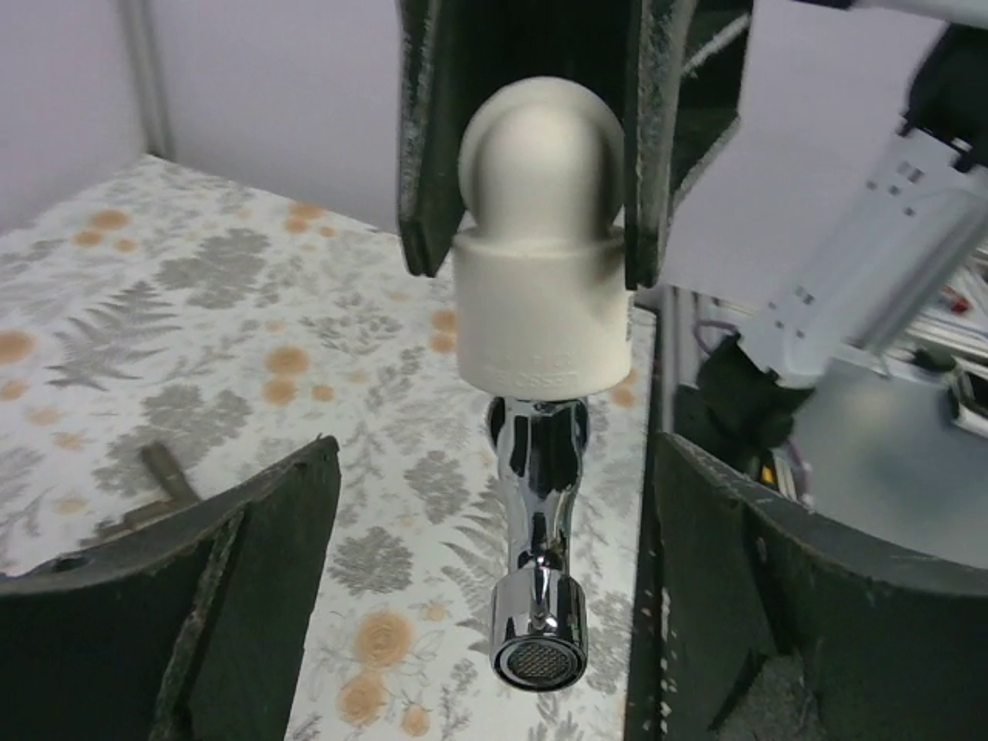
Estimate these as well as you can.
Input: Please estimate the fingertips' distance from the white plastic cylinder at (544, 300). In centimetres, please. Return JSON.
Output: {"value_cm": 5.1}
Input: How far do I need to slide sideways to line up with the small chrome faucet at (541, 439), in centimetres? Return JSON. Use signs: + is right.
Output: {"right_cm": 1.0}
